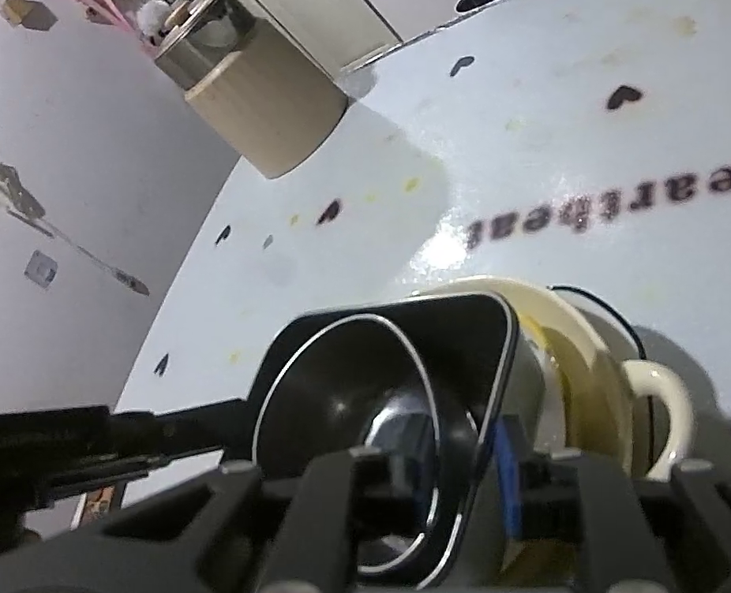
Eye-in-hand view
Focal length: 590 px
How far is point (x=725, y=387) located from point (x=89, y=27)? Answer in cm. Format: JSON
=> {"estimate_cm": 133.0}
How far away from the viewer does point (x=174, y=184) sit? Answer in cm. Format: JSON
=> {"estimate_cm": 124.7}
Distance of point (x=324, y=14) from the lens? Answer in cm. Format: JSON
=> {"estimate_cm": 239.2}
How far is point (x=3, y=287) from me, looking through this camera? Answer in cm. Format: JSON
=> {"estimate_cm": 96.6}
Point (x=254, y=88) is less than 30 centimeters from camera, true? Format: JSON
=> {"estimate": false}
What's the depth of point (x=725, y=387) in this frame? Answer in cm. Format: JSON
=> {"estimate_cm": 23.5}
